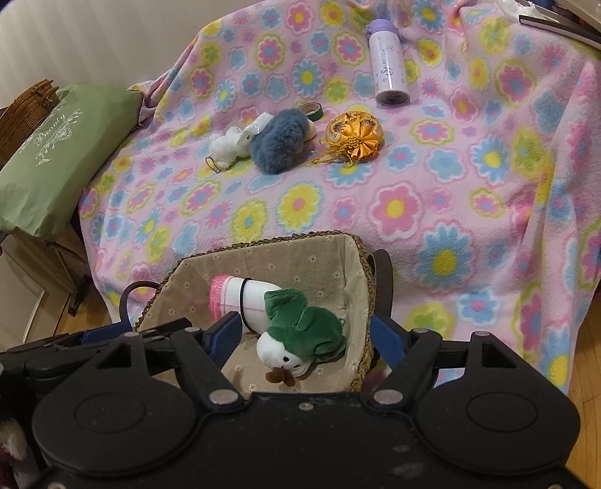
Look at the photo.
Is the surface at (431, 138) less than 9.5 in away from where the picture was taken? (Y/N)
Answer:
N.
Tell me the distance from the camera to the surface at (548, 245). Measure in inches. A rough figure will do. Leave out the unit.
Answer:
7
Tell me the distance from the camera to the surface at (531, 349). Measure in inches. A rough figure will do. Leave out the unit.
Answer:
8
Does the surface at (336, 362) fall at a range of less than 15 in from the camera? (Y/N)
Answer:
Y.
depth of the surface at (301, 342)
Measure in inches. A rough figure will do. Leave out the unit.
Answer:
9
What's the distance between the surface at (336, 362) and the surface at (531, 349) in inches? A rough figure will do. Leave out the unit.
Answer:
8
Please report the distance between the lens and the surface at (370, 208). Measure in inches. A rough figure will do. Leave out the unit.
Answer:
11
